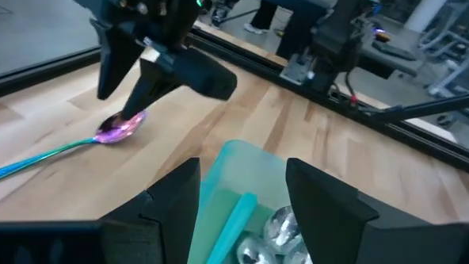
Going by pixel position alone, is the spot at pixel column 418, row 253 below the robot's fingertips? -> yes
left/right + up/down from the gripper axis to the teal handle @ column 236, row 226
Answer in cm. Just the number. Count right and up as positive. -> 0.5, -12.7
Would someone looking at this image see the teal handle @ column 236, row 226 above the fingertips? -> no
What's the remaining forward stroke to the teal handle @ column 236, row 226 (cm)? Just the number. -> 10.8
